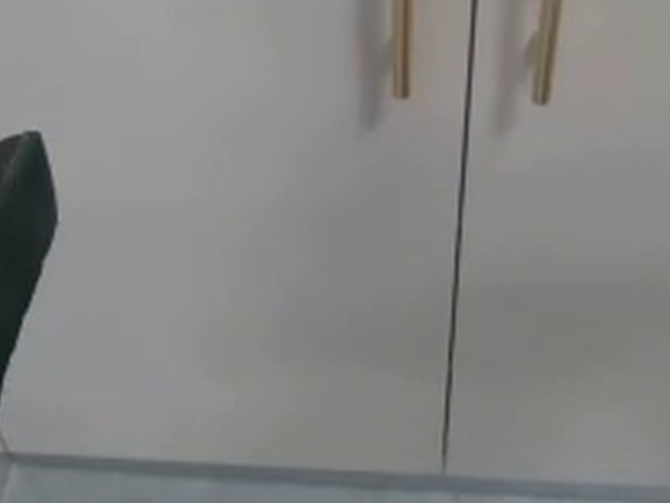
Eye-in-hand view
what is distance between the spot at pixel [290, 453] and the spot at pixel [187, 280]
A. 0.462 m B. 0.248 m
B

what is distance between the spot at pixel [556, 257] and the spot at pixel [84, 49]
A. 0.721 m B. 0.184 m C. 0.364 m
C

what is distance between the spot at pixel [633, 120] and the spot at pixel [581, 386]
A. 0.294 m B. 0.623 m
A

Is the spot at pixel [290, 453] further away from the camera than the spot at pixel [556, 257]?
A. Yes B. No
A

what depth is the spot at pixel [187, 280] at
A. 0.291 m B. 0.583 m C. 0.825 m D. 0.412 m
C

